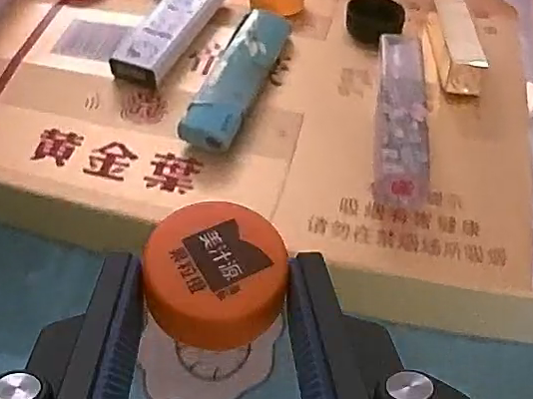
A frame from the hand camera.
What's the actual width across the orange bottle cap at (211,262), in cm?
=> 2.8 cm.
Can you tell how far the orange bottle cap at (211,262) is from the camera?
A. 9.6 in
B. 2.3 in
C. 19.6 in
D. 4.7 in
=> D
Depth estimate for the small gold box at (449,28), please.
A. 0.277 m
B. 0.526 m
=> A
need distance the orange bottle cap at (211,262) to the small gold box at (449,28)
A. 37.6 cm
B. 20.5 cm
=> B
